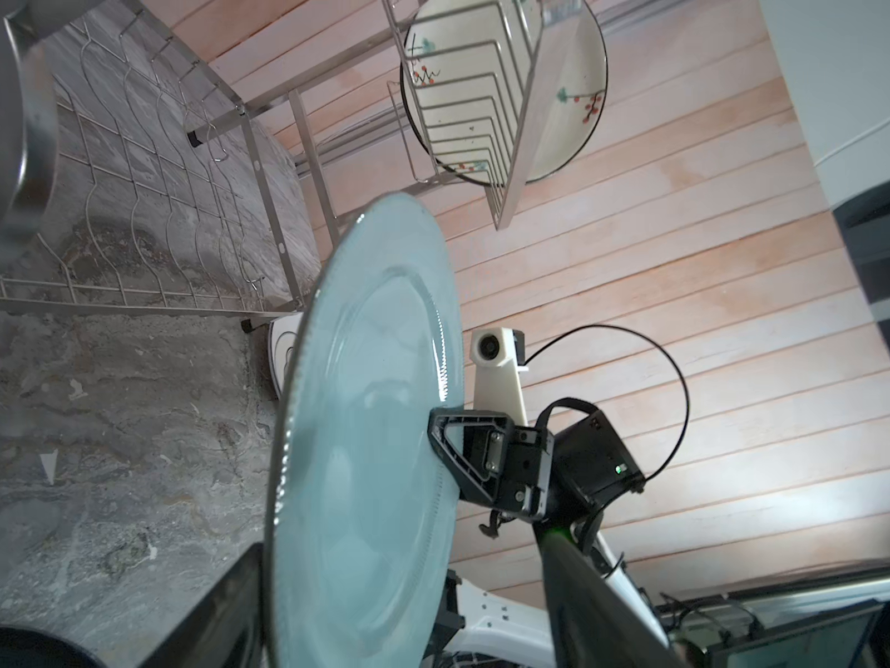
Which is farther from the fingertips of the gripper in this image, the grey-blue plate @ 375,509 or the cream plate @ 453,93?
the cream plate
Looking at this image, is the cream plate @ 453,93 placed to the right or the left of the dish rack @ 163,240?
right
Does moving the grey-blue plate @ 375,509 to where the dish rack @ 163,240 is mean moving it farther from the camera or closer to the camera?
farther
To get to the dish rack @ 163,240, what vertical direction in the photo does the grey-blue plate @ 375,509 need to move in?
up
